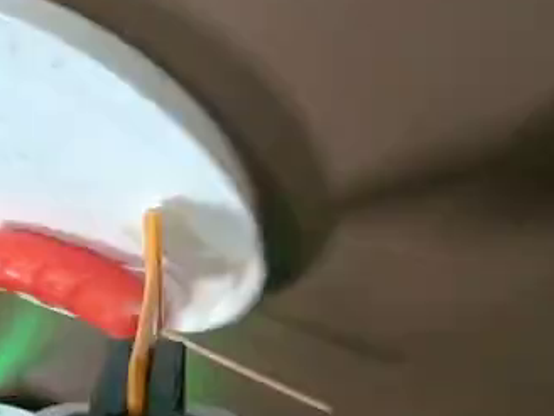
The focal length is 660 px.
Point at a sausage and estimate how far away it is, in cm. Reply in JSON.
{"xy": [48, 273], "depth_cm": 27.1}
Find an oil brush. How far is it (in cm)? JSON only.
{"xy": [146, 301], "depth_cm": 16.8}
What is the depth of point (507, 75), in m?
0.147
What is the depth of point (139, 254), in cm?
26.6
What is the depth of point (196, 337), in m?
0.319
